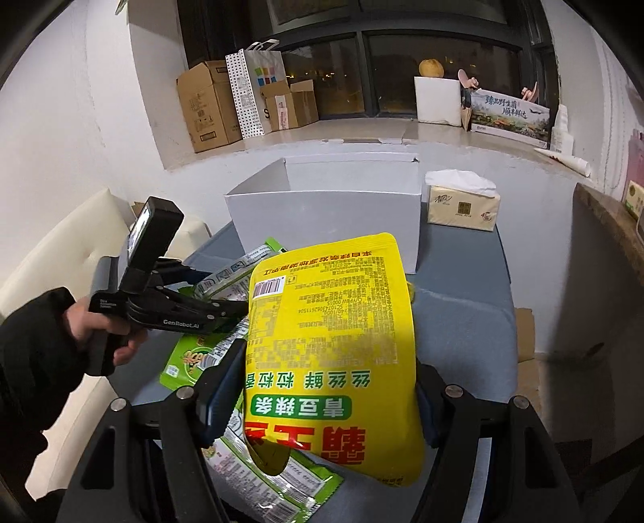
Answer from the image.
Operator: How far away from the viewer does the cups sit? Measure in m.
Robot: This photo doesn't show any cups.
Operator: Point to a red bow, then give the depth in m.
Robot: I can't find the red bow in this picture.
Operator: Estimate the distance between the camera and the point at (228, 408). Measure in m.
Robot: 0.079m
Operator: Check whether the camera can see an open white box.
Robot: Yep
Operator: i need the depth for the point at (141, 336)
Measure in m.
Robot: 0.208m
Operator: Point to a yellow snack bag.
Robot: (330, 342)
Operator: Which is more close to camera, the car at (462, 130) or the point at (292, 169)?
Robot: I don't see the car anywhere in the frame.
Operator: At which pixel can you see a tissue pack, and how far away, in m?
Robot: (463, 205), 0.366m
Operator: Can you see a paper bag?
Robot: Yep
